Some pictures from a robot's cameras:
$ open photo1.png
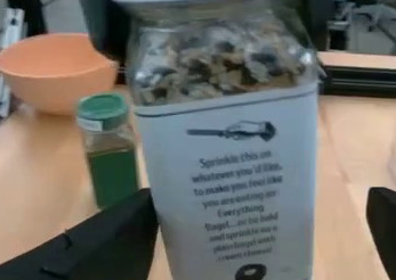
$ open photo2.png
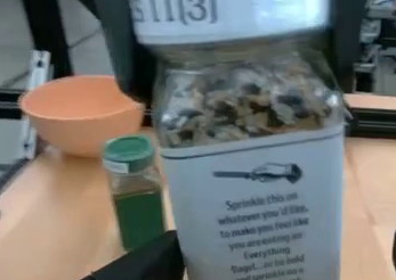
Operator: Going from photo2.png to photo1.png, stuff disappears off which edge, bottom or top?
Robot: top
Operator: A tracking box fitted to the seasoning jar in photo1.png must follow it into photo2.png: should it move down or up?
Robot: down
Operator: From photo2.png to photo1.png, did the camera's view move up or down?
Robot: down
